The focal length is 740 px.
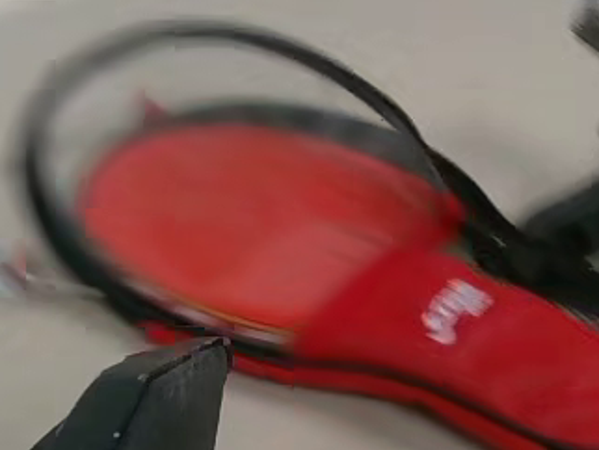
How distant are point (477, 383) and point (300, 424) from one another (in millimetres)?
61

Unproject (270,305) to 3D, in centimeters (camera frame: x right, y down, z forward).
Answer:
(-1.0, 3.0, 27.5)

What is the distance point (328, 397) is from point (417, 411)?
32 mm

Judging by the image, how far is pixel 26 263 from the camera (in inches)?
11.80

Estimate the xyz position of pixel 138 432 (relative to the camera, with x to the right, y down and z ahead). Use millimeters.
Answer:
(-15, 20, 72)

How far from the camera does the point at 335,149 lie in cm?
36.6

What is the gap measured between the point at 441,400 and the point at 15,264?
0.171 meters

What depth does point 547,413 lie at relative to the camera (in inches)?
9.10

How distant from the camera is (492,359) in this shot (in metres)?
0.249

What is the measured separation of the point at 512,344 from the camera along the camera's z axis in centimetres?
25.5

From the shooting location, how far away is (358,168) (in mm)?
355

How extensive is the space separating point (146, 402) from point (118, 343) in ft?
0.665

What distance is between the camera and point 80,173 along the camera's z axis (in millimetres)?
339

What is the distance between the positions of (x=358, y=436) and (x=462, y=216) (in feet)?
0.420

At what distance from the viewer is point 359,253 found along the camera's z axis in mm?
304

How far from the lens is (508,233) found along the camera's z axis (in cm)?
31.4

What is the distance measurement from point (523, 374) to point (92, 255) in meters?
0.164

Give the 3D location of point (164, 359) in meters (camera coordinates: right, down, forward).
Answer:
(-0.016, 0.016, 0.088)
